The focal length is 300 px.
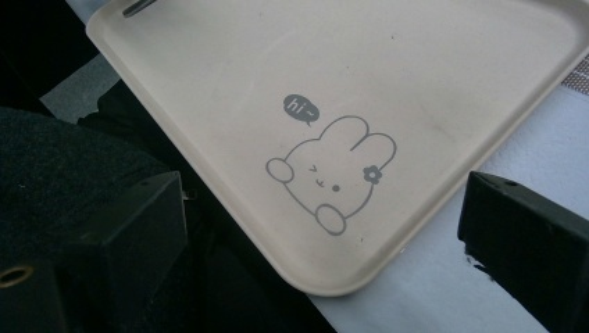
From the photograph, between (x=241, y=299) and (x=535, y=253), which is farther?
(x=241, y=299)

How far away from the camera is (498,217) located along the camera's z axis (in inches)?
3.27

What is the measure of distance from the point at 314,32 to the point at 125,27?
20.7 centimetres

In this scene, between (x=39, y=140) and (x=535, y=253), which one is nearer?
(x=535, y=253)

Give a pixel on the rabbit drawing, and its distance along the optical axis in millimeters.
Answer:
(331, 172), 192 millimeters

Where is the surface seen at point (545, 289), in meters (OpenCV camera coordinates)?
(0.058, 0.029, 0.069)

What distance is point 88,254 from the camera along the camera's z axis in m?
0.06

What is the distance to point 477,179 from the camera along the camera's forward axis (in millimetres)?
90

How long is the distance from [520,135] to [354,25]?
0.15m

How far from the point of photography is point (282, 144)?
20.9cm

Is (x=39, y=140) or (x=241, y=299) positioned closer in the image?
(x=241, y=299)

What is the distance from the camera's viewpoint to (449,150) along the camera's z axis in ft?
0.60

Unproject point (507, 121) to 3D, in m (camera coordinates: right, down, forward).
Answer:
(0.131, -0.027, 0.184)

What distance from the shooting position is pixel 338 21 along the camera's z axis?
0.26 metres

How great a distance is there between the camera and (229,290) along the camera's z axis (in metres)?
0.18

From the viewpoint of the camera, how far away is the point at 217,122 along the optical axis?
23.0cm

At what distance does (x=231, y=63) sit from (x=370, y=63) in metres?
0.12
